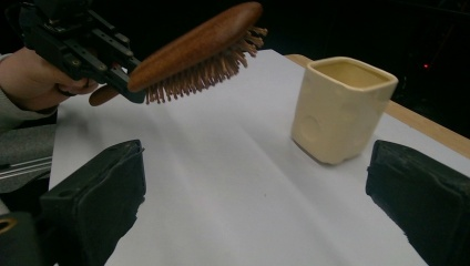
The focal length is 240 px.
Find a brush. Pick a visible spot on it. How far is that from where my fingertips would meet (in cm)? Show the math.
Where the fingertips would meet: pixel (253, 146), depth ~ 11.2 cm
Brush: pixel (197, 61), depth ~ 21.0 cm
Forward = object depth - fingertip depth = 21.0 - 11.2 = 9.8 cm
Right of the fingertips ~ -4.1 cm
Down from the fingertips ~ -6.9 cm
Total distance = sqrt(forward**2 + right**2 + down**2) = sqrt(9.8**2 + (-4.1)**2 + (-6.9)**2) = 12.7 cm
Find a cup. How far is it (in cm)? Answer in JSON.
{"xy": [348, 88], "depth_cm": 24.1}
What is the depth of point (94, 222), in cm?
6.2
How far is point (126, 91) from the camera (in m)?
0.24
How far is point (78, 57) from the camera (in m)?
0.23
